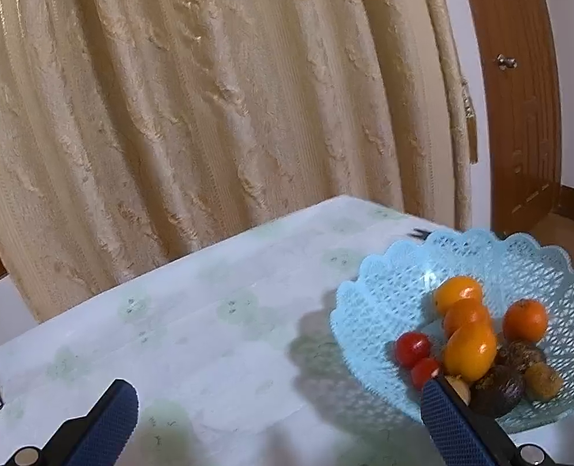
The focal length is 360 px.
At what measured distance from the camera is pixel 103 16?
1.477 feet

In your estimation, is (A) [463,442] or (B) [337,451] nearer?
(A) [463,442]

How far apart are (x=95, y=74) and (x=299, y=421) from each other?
0.682 meters

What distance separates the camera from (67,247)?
1.946ft

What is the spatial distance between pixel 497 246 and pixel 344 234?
0.218 metres

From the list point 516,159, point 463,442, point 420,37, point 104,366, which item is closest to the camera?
point 463,442

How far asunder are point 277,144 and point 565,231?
1.897m

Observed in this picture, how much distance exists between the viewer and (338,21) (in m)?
0.721

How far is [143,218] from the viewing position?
27.60 inches

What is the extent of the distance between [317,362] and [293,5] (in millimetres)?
712

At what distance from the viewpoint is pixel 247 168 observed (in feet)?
2.202

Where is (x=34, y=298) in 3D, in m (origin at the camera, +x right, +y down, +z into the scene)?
(-0.480, 0.108, 0.542)

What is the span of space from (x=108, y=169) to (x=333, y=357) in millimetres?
579

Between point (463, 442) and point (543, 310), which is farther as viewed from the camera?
point (543, 310)

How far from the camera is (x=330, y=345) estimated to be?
290 millimetres

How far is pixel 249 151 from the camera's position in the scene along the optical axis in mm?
661

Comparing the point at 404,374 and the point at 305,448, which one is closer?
the point at 305,448

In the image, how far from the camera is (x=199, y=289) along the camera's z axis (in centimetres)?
42.3

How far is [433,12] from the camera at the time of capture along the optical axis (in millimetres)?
760

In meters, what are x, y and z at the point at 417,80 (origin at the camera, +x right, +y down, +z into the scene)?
(0.331, -0.399, 0.807)

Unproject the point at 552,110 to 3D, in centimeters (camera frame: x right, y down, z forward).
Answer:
(158.3, -80.0, 159.5)

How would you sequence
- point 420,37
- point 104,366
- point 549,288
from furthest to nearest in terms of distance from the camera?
point 420,37, point 104,366, point 549,288

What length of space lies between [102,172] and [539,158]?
2038 millimetres
